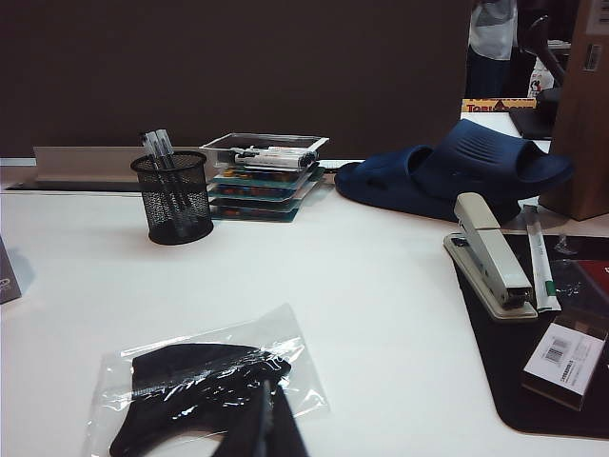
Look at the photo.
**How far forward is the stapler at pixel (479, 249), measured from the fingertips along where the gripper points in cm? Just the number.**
29.1

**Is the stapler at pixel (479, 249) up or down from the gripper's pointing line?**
down

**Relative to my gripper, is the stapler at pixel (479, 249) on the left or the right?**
right

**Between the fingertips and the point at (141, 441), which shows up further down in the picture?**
the point at (141, 441)

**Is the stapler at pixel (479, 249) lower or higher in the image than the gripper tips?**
higher

